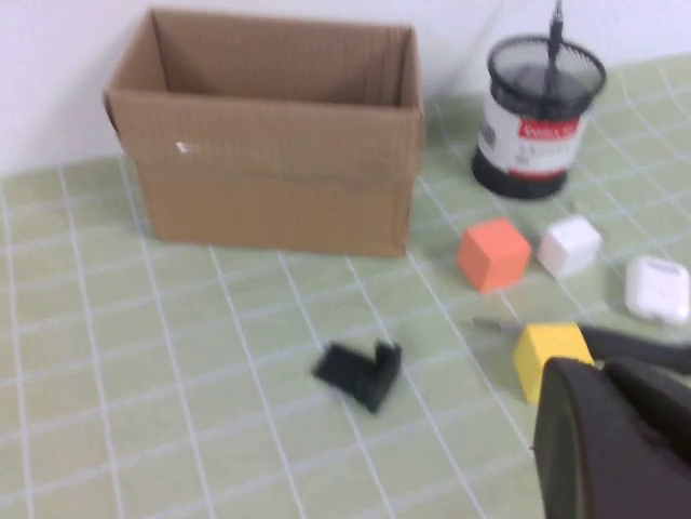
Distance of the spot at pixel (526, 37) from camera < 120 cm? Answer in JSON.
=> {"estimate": true}
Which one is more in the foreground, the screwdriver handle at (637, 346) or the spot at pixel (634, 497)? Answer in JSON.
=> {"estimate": "spot at pixel (634, 497)"}
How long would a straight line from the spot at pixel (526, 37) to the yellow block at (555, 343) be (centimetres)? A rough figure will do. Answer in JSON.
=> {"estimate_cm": 26}
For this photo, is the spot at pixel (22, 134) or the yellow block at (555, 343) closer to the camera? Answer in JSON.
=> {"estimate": "yellow block at (555, 343)"}
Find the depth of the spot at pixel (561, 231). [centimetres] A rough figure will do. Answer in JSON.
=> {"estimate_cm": 49}
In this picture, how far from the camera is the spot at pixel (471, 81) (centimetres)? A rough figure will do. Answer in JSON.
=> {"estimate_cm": 65}
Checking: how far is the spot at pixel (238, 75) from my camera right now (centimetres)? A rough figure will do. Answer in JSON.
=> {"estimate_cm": 51}
